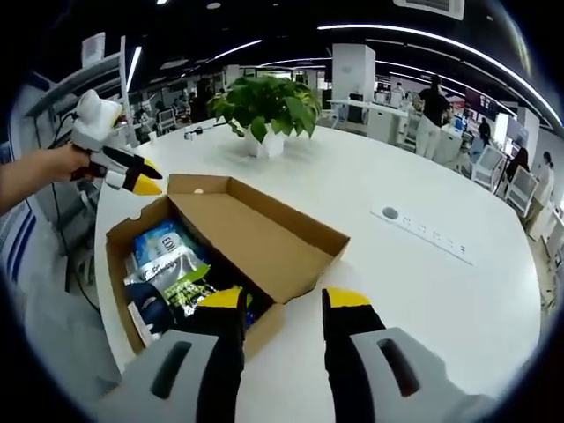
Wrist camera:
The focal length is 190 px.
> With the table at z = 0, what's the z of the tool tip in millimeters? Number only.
125
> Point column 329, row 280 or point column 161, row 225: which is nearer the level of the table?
point column 329, row 280
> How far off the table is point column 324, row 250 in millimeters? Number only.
18
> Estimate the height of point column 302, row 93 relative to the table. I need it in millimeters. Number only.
222
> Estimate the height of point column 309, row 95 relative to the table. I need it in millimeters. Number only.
214
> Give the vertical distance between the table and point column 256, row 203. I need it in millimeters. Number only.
31
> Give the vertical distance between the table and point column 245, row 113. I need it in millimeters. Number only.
170
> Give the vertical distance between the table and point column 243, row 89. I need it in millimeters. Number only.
247
